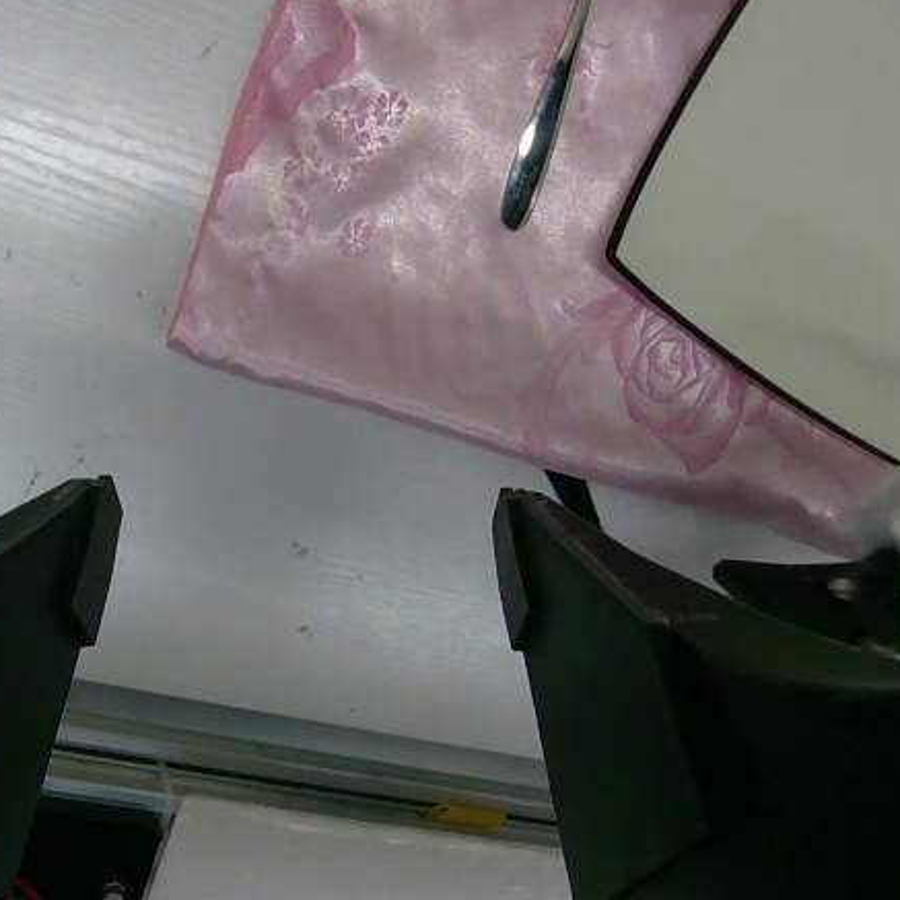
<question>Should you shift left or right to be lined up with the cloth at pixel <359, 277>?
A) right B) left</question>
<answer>A</answer>
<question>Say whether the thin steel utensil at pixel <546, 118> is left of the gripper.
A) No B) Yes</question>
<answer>A</answer>
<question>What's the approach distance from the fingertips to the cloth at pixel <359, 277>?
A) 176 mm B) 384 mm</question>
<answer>A</answer>
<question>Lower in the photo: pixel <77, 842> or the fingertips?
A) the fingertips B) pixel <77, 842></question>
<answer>B</answer>
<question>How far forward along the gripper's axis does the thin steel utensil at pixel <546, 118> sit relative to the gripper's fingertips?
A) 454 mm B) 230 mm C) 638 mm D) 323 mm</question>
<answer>B</answer>
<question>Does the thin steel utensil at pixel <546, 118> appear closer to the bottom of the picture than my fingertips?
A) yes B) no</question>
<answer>B</answer>
